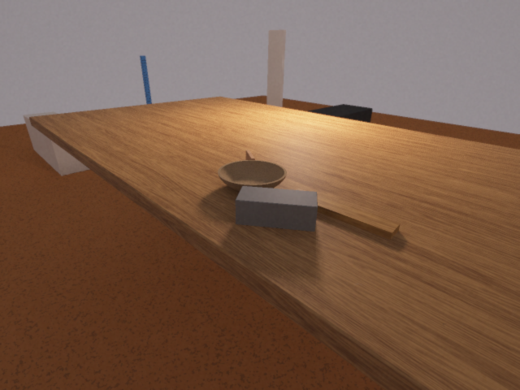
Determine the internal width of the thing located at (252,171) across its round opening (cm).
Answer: 10.6cm
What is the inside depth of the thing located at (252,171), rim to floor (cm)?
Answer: 2.2cm
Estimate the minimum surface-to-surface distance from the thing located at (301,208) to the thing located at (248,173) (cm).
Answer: 2.1cm
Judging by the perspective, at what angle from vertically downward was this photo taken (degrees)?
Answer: 64 degrees
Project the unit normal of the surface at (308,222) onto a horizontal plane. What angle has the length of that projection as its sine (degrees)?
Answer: 90 degrees
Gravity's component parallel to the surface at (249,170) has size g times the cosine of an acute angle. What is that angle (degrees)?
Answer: 48 degrees
